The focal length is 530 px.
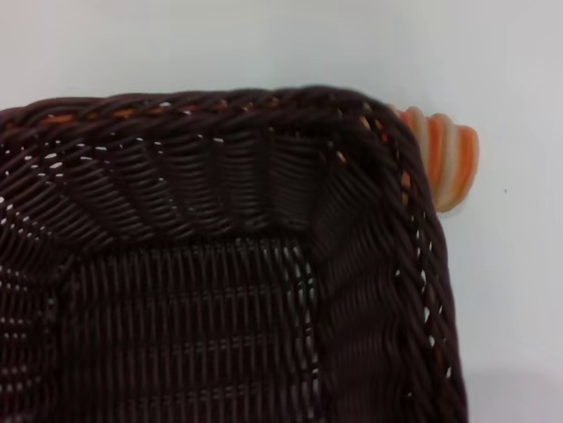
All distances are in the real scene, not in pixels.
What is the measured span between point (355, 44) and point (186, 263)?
0.175 m

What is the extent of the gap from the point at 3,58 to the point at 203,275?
0.189 meters

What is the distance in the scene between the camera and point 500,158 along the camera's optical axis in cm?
33.0

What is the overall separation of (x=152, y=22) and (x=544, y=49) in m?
0.252

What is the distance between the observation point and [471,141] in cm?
30.0

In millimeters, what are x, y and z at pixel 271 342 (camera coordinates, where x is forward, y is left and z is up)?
(307, 9, -75)

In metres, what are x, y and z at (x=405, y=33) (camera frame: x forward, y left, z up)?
(0.345, -0.076, 0.115)

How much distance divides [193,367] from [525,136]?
0.243 m

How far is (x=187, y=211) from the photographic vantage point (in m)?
0.295

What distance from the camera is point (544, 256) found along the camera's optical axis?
317mm

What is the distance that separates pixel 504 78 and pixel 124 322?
27.5cm

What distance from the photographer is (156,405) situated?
0.294 m

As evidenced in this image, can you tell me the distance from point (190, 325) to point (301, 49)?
18.4 cm

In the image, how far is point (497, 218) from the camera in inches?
12.66

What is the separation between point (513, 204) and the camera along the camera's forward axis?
32.4cm

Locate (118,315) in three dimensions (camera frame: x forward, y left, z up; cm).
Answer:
(30.4, 9.6, -5.9)

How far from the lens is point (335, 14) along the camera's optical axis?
34.7 centimetres

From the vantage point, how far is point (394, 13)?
1.140ft
